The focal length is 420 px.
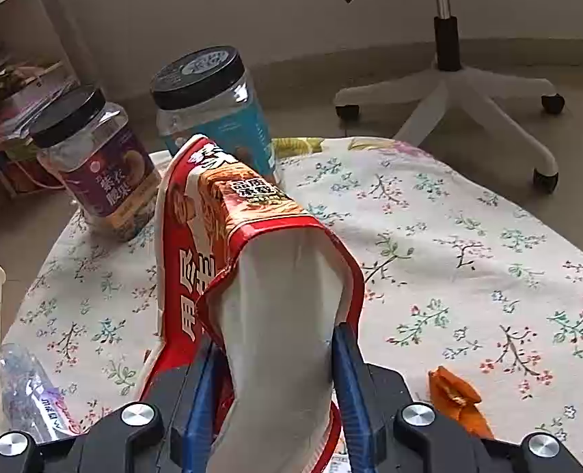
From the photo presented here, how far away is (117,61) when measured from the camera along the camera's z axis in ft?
4.096

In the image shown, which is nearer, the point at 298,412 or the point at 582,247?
the point at 298,412

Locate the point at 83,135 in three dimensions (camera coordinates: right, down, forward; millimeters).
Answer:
(-211, -103, 383)

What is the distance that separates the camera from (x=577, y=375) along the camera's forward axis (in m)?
0.233

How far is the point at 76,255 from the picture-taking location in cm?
46.9

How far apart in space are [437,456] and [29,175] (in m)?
1.437

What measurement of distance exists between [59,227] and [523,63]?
1444 mm

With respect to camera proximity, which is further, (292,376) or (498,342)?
(498,342)

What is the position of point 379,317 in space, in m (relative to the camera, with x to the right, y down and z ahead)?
(0.068, 0.062, 0.318)

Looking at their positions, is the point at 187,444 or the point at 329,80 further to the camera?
the point at 329,80

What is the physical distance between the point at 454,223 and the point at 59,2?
127.2 cm

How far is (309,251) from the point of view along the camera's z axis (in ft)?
0.333

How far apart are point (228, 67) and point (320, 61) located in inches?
37.06

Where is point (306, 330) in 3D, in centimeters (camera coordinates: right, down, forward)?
(0.4, 2.3, 10.1)

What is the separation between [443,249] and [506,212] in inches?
5.04

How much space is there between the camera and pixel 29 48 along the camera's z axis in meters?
1.115

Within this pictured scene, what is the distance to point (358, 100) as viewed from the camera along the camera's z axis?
0.961m

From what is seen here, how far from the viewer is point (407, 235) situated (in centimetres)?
35.5

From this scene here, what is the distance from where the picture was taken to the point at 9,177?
1.227m

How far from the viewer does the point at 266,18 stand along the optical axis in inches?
44.45

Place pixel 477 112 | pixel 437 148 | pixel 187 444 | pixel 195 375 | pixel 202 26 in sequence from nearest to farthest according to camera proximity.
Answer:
1. pixel 187 444
2. pixel 195 375
3. pixel 477 112
4. pixel 437 148
5. pixel 202 26

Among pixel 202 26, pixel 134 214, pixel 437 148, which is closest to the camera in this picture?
pixel 134 214

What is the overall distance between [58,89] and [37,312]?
3.277 ft
